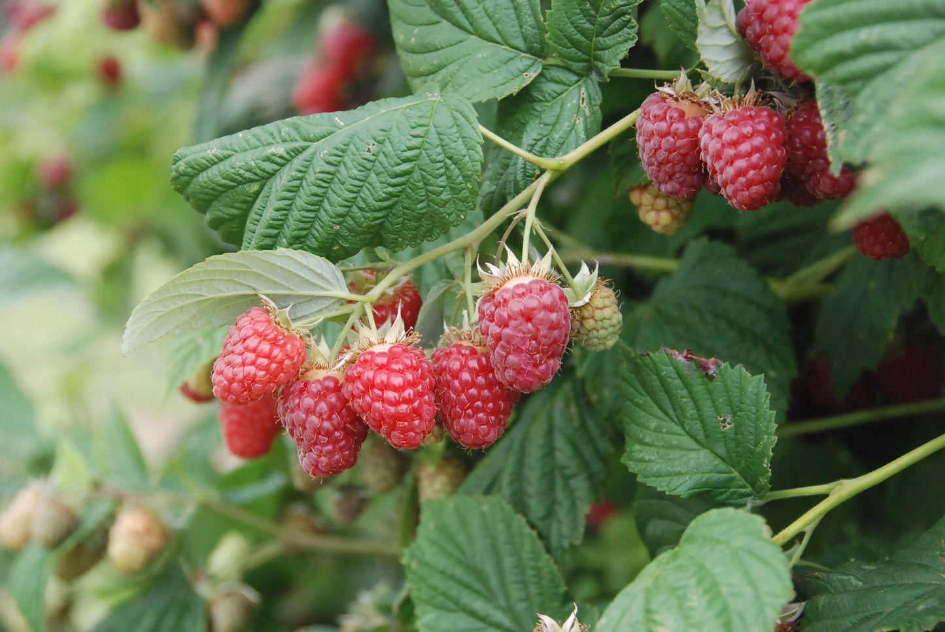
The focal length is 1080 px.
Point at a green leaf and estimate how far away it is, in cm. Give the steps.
Position in the image: (339, 178)
Edges: (182, 195), (480, 158)
Size in pixels = sqrt((480 - 182)^2 + (195 - 158)^2) = 300 px
Actual size: about 6.0 cm
Distance from the camera = focal length * actual size / size in pixels = 1080 * 6.0 / 300 = 21.6 cm
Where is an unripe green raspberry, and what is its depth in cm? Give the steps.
Position in the image: (597, 319)
Edges: (588, 349), (605, 283)
Size in pixels = sqrt((605 - 588)^2 + (349 - 283)^2) = 68 px
Actual size: about 1.4 cm
Distance from the camera = focal length * actual size / size in pixels = 1080 * 1.4 / 68 = 22.2 cm
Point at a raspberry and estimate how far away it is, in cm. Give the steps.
Position in the image: (526, 328)
Edges: (522, 265), (528, 392)
Size in pixels = sqrt((528 - 522)^2 + (392 - 265)^2) = 127 px
Actual size: about 2.4 cm
Distance from the camera = focal length * actual size / size in pixels = 1080 * 2.4 / 127 = 20.4 cm
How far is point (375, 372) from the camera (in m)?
0.203
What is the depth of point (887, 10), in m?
0.171
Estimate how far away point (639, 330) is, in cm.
27.0
